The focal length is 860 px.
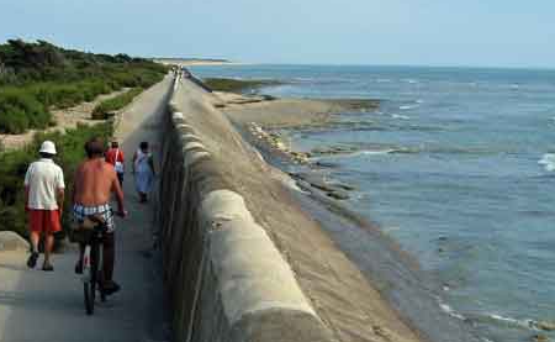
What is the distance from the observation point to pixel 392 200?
899 inches

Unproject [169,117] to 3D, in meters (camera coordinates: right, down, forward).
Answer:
(-2.84, -1.39, 22.44)

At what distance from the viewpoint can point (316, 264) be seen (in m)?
10.1

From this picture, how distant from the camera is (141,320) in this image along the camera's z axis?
7377 mm

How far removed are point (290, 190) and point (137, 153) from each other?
287 inches

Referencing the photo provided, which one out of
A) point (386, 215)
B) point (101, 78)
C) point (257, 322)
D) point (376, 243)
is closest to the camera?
point (257, 322)

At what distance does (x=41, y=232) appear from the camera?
9.55 meters

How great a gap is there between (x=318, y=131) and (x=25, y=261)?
126 ft

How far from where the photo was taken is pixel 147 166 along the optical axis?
1526cm

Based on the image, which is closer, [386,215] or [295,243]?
[295,243]

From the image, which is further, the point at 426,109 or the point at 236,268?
the point at 426,109

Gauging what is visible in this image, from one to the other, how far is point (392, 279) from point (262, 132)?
99.5 ft

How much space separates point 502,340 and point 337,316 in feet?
13.4

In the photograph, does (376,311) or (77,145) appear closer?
(376,311)

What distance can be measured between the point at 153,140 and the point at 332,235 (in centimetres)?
1012

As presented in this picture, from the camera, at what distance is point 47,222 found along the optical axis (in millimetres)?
9189

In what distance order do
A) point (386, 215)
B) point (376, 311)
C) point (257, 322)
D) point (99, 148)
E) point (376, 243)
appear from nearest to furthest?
1. point (257, 322)
2. point (99, 148)
3. point (376, 311)
4. point (376, 243)
5. point (386, 215)

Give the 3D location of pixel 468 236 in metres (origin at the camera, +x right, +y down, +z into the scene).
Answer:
(3.99, 1.37, 18.15)

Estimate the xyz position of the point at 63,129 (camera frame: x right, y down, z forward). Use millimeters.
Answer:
(-7153, -1400, 28425)

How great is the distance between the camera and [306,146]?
3924cm

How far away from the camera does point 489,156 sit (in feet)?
117

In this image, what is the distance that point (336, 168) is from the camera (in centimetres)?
3011

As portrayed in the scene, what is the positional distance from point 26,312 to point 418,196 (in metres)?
17.5
